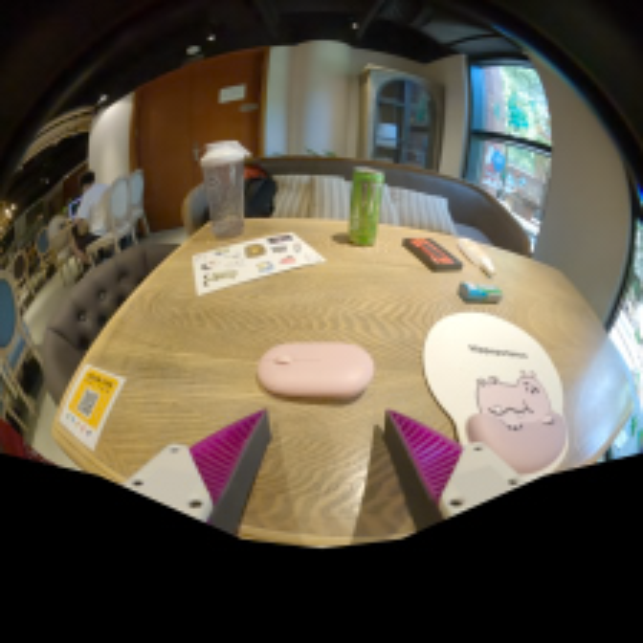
- If a depth image from this camera shows near things brighter, would the green can located at (365, 185) appear darker than the mouse located at (305, 368)?
- yes
- Would the mouse located at (305, 368) need a longer hook than the green can located at (365, 185) to pull it in to the camera?
- no
